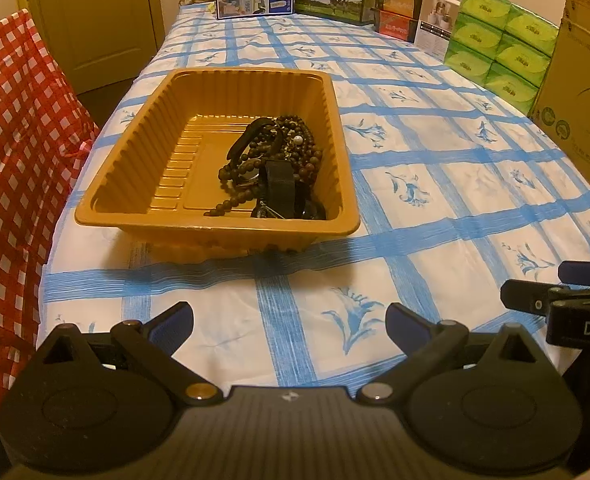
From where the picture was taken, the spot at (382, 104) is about 43.2 centimeters away.
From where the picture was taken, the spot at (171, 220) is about 18.9 centimeters away.
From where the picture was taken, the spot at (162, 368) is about 6.7 centimeters away.
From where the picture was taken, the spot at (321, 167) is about 27.2 centimeters away.
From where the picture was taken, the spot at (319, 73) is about 35.1 centimeters away.
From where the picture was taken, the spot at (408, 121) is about 40.4 centimeters away.
